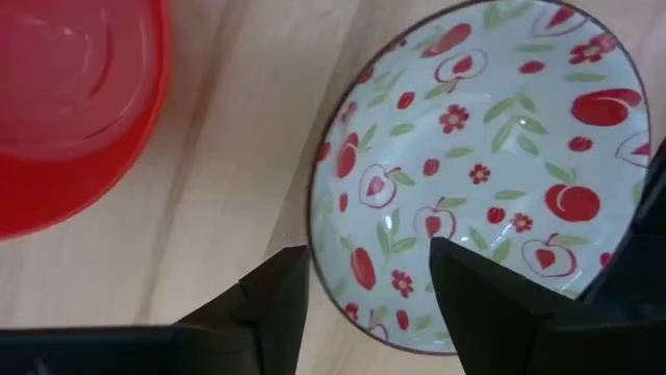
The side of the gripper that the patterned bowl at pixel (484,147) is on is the right.
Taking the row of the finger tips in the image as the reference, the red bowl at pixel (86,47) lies above it.
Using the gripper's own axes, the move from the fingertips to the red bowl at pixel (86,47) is 10.1 cm to the left, 6.3 cm up and 3.6 cm forward.
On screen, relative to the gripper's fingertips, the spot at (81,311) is lower.
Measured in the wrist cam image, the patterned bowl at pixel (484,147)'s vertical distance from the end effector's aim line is 2.2 cm up.
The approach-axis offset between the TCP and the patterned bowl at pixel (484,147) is 5.3 cm.
